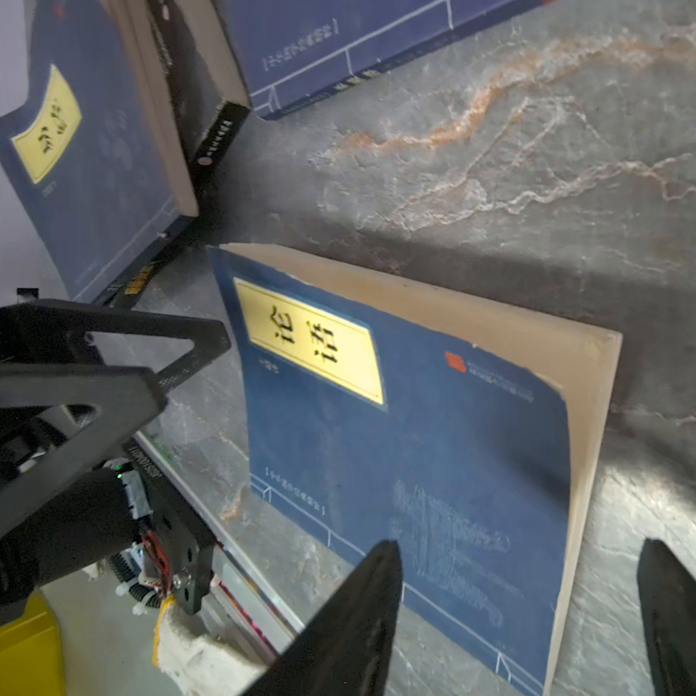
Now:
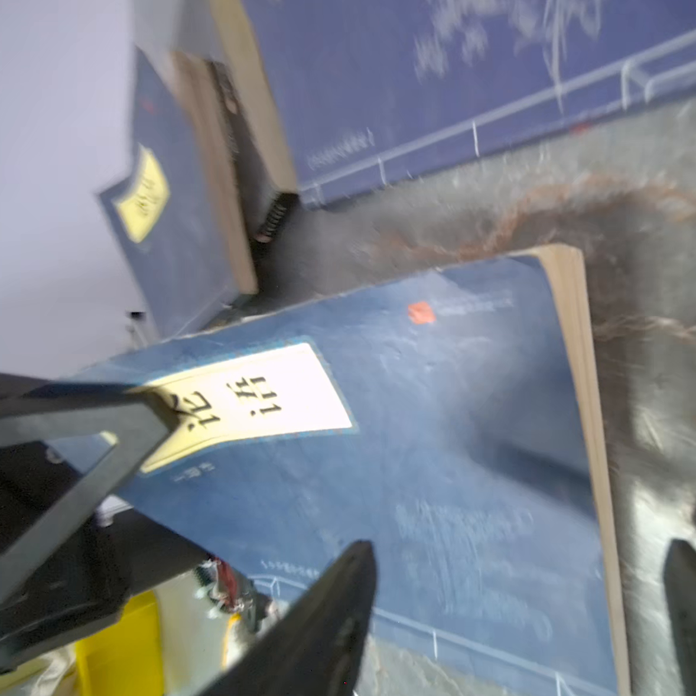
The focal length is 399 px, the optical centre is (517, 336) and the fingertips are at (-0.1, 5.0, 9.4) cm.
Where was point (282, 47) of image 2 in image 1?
out of view
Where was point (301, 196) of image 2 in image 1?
[250, 104]
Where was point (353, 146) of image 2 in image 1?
[315, 37]
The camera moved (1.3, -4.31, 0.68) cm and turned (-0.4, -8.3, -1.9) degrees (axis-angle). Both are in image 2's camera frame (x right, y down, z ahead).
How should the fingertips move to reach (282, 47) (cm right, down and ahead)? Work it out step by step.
Same point in image 1: out of view, so can't triangulate
Estimated depth ≈ 17.2 cm
Right of the camera ≈ -10.2 cm
Down from the camera ≈ -11.7 cm
Offset = (right, down, depth) − fingertips = (-10.2, -11.7, 17.2) − (-0.1, 5.0, 9.4) = (-10.1, -16.7, 7.8) cm
Between the fingers? no
